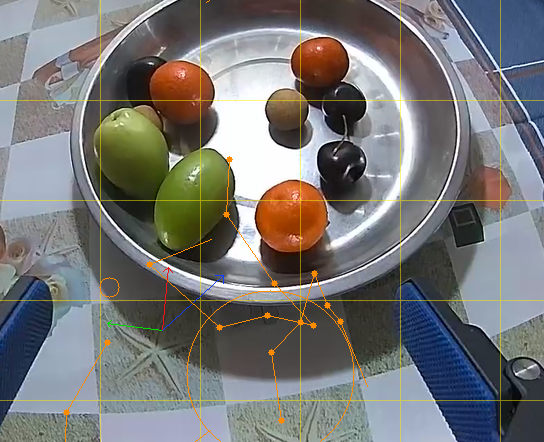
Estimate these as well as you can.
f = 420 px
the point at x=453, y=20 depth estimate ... 29.5 cm
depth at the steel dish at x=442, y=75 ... 23.2 cm
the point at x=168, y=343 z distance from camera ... 20.7 cm
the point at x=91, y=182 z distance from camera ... 20.9 cm
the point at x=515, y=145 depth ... 24.6 cm
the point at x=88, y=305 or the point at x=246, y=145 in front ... the point at x=88, y=305
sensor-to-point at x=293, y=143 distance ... 25.2 cm
